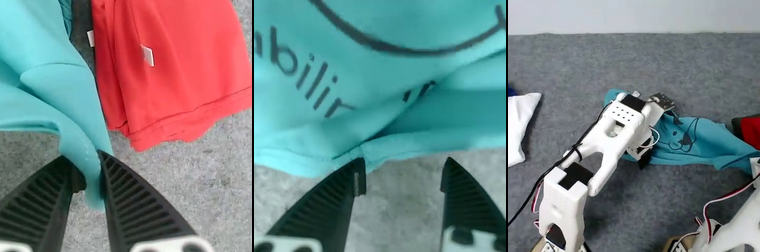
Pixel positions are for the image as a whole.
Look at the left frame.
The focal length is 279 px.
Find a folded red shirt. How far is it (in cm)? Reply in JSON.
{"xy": [165, 55], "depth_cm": 24.4}
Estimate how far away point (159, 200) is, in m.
0.097
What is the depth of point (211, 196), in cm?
33.4
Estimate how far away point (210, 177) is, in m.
0.330
